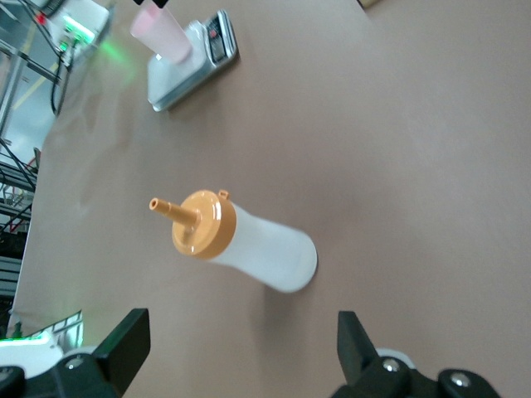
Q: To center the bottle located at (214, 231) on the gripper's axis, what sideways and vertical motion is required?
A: Left by 2.7 centimetres, then up by 2.8 centimetres
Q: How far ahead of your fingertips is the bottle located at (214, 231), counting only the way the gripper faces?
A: 7.5 centimetres
